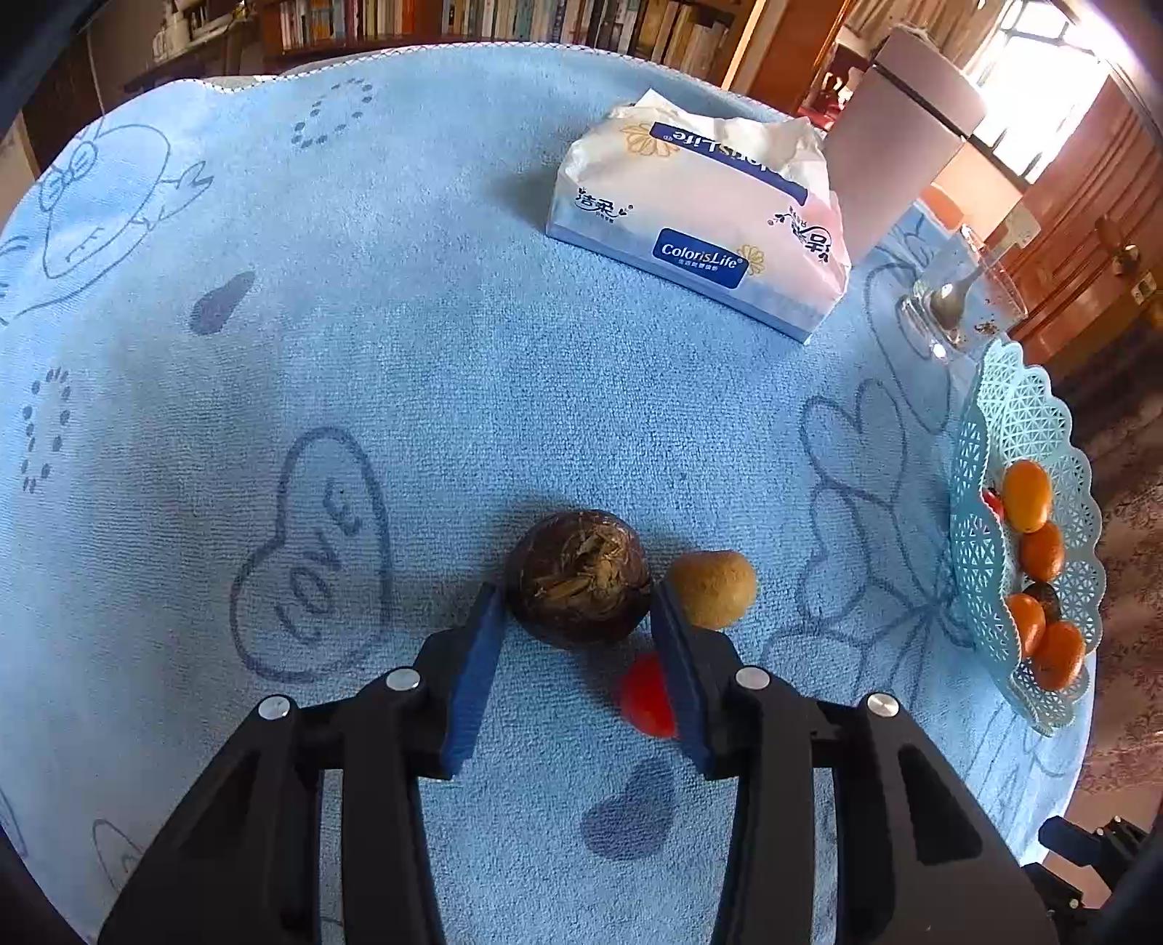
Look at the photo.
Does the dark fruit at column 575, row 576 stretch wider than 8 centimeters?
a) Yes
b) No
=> b
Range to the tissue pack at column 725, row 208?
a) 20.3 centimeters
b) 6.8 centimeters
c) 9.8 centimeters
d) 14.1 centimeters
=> d
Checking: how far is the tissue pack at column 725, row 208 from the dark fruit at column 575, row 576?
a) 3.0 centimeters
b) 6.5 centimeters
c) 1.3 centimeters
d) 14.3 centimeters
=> d
